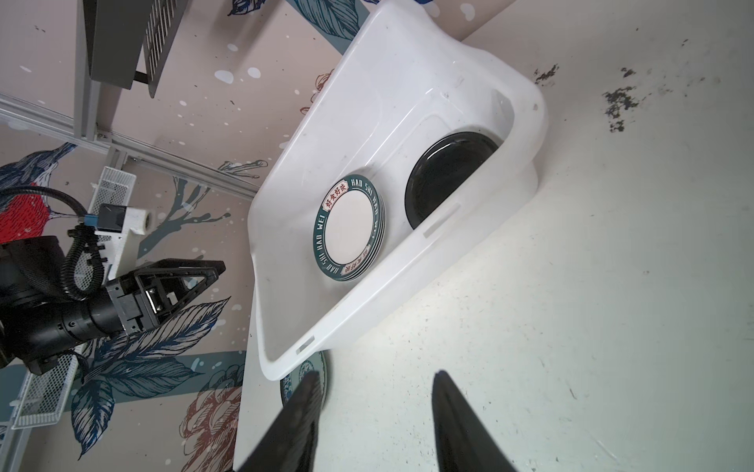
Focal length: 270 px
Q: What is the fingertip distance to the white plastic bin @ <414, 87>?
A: 44.9cm
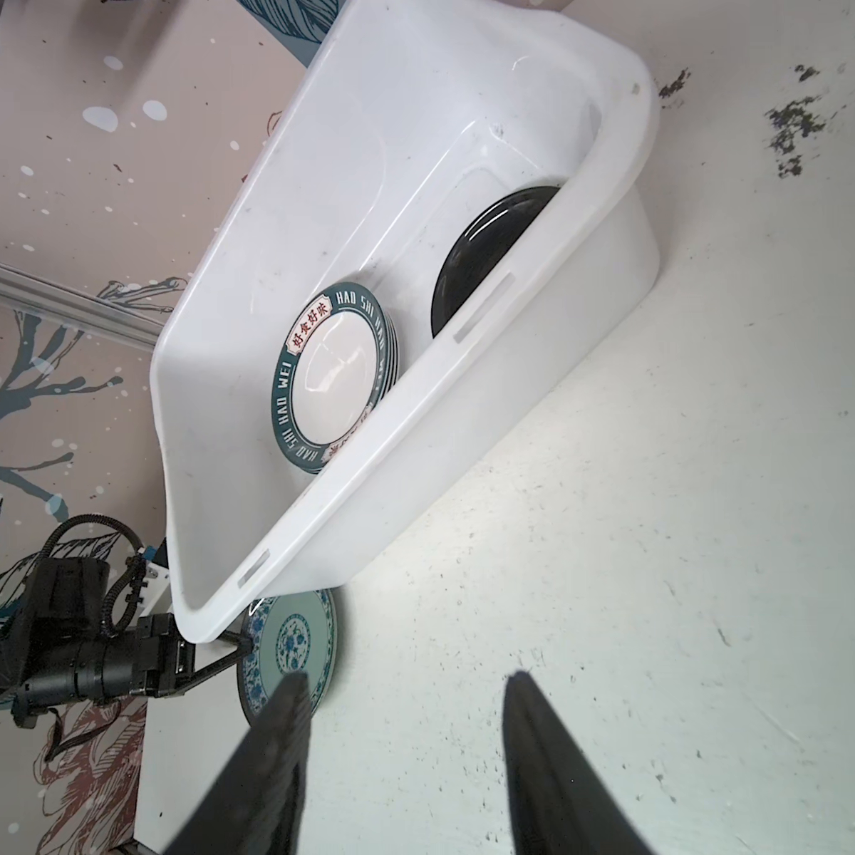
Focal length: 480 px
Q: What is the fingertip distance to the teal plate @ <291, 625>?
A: 43.3cm
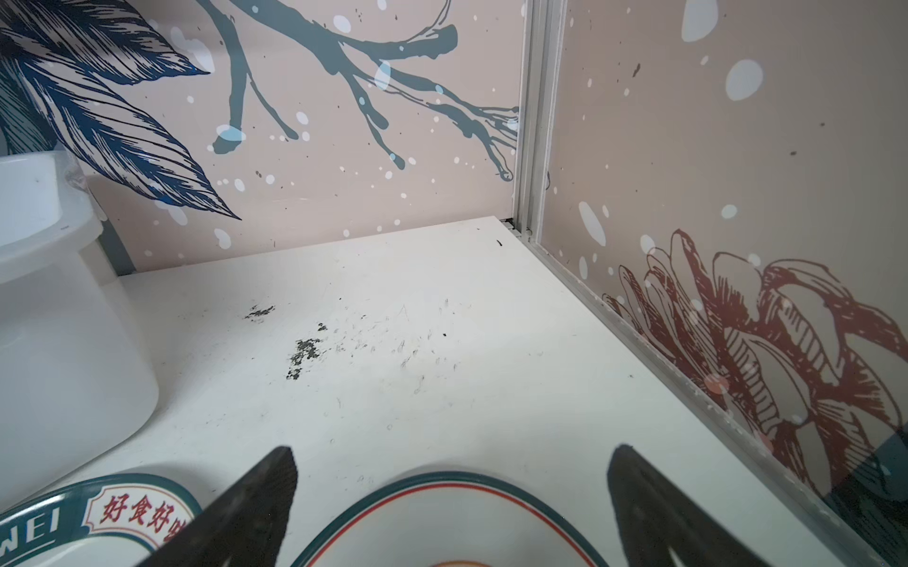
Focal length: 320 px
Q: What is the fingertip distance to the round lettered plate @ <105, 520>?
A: 22.7cm
